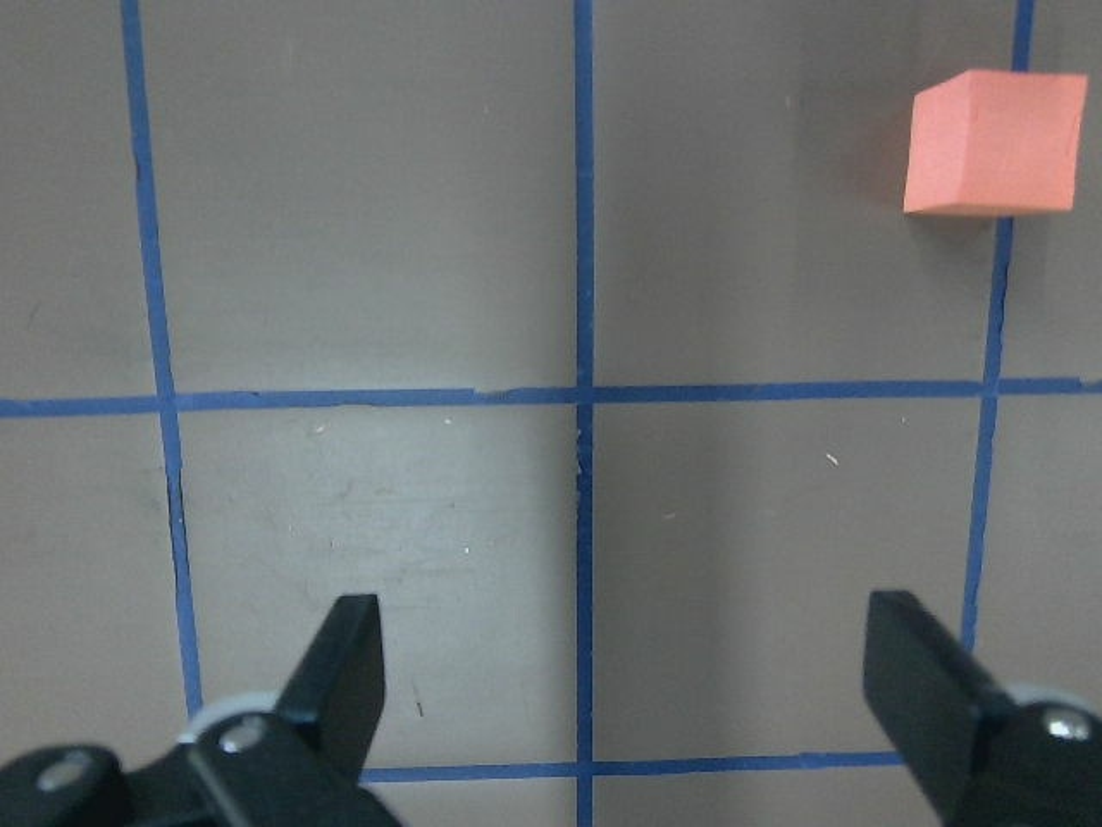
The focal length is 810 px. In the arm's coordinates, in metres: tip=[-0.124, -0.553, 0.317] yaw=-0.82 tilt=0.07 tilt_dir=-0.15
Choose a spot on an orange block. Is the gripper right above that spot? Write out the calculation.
Orange block: pixel (992, 133)
Going straight down, the gripper lands at: (569, 389)
Gap right in the image ≈ 0.208 m
Gap up in the image ≈ 0.130 m
Image right, in the arm's axes = (cos(yaw), sin(yaw)) = (cos(-0.82), sin(-0.82)) = (0.682, -0.731)
Image up, in the arm's axes = (-sin(yaw), cos(yaw)) = (0.731, 0.682)
Move = gap right × image right + gap up × image up = 0.208 × (0.682, -0.731) + 0.130 × (0.731, 0.682) = (0.237, -0.063) m
New position = tip + move = (-0.124, -0.553) + (0.237, -0.063) = (0.113, -0.616) m
Length of the move = √(0.237² + (-0.063)²) = 0.245 m
Lined up (within 0.02 m)? 0.245 ≥ 0.02, so no
